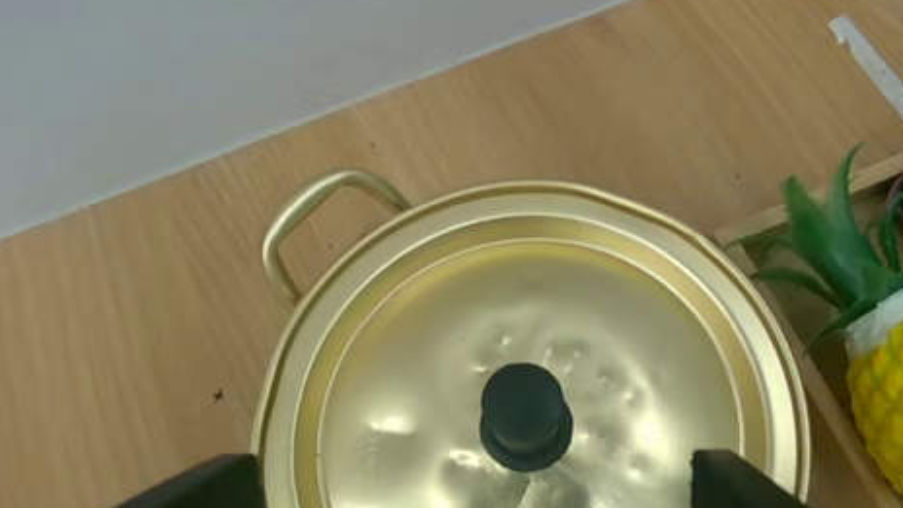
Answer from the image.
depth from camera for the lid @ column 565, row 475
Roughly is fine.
Looks like 22 cm.
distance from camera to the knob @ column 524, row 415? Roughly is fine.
Its depth is about 21 cm.
